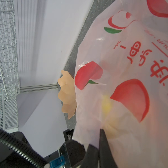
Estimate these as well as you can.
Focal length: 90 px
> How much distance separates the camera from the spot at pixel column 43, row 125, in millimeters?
I'd estimate 779 mm.
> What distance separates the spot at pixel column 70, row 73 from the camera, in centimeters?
About 63.0 cm from the camera.
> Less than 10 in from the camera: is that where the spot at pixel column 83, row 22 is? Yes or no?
no
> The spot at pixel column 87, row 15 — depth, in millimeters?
Estimated at 417 mm.
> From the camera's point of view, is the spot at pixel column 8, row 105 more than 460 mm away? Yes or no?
yes
